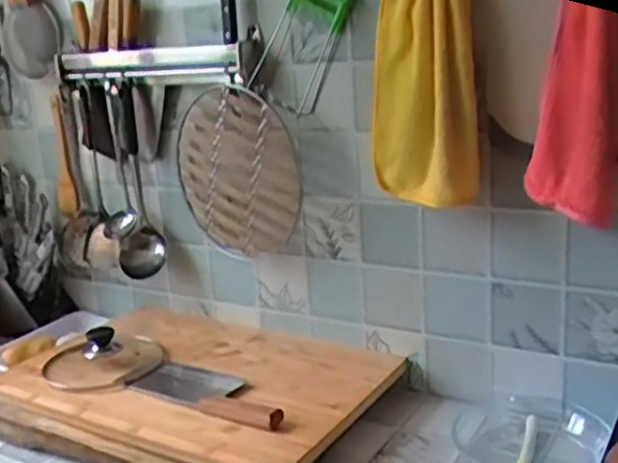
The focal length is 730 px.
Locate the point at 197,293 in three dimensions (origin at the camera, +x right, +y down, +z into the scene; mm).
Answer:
(-204, 114, 1336)

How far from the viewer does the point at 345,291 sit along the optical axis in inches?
45.94

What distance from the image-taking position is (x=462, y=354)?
1100 mm

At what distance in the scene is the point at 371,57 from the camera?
38.69 inches

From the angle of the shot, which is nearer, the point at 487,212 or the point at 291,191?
the point at 487,212

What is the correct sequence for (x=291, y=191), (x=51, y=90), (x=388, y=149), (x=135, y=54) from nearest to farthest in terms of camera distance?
1. (x=388, y=149)
2. (x=291, y=191)
3. (x=135, y=54)
4. (x=51, y=90)

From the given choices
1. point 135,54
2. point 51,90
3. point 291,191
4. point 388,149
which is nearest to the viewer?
point 388,149

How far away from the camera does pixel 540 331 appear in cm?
103.1

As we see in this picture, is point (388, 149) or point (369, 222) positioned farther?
point (369, 222)

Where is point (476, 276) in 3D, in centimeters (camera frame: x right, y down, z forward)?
(24.2, 6.6, 105.7)

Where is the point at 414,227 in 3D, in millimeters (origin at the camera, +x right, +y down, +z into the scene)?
(151, -6, 1055)

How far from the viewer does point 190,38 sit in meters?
1.194

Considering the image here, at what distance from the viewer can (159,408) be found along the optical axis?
1.000m

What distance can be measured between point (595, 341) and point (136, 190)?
79.7cm

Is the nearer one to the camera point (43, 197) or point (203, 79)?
point (203, 79)

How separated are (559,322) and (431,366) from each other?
0.209 meters

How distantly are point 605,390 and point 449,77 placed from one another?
478 mm

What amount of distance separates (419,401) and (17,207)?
89.8 centimetres

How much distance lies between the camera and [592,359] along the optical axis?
101.0 cm

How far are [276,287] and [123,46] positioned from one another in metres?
0.484

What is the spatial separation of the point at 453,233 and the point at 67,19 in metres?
0.809

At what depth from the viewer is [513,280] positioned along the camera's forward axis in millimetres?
1037

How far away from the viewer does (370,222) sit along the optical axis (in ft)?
3.648
